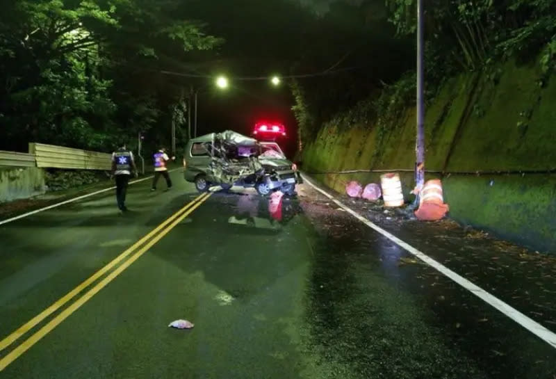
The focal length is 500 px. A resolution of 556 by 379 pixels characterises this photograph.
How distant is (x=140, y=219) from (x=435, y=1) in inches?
384

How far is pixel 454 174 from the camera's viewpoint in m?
12.4

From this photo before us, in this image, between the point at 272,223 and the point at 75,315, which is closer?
the point at 75,315

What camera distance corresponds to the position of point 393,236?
392 inches

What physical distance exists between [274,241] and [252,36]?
98.0 feet

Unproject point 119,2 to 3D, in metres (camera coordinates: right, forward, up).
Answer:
(-5.97, 19.00, 7.06)

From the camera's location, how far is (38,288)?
20.5 feet

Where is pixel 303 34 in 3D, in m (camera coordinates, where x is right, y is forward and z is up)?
(1.73, 34.41, 10.59)

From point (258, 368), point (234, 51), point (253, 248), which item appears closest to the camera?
point (258, 368)

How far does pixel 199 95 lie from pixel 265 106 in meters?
8.40

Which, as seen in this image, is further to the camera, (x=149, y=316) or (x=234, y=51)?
(x=234, y=51)

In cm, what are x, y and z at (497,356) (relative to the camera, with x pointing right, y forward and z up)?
(181, 416, -138)

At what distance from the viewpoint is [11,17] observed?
17.6 metres

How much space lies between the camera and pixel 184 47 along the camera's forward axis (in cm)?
2303

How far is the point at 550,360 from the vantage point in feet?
13.3

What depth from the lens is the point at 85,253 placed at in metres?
8.31

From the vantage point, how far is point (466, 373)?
152 inches

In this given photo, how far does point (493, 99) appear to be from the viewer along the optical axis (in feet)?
39.1

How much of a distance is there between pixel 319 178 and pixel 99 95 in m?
14.1

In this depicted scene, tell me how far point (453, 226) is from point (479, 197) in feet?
3.06

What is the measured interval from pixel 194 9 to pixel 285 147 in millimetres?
32019

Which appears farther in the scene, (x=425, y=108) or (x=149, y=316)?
(x=425, y=108)

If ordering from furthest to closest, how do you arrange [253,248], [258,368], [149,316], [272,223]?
[272,223] > [253,248] > [149,316] > [258,368]
